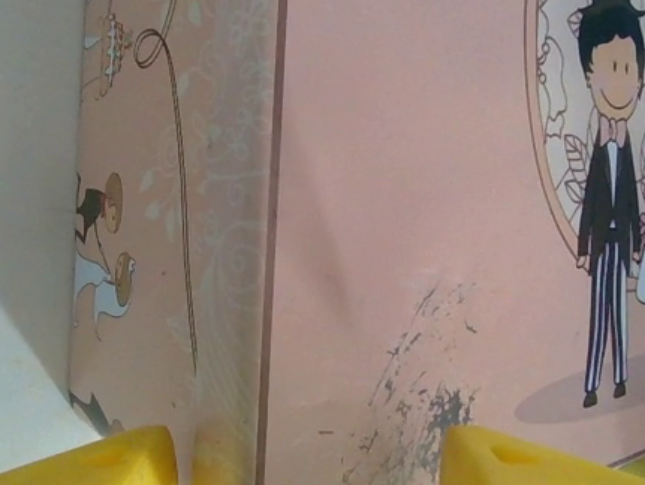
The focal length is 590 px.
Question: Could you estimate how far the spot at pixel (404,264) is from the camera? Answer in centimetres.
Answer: Close to 10.2cm.

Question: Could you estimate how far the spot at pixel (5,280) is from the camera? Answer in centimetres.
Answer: Close to 13.5cm.

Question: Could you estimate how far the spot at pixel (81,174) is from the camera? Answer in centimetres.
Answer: Close to 14.0cm.

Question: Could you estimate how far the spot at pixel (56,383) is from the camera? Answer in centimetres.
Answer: Close to 14.4cm.

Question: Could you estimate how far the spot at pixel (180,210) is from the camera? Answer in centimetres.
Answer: Close to 10.0cm.

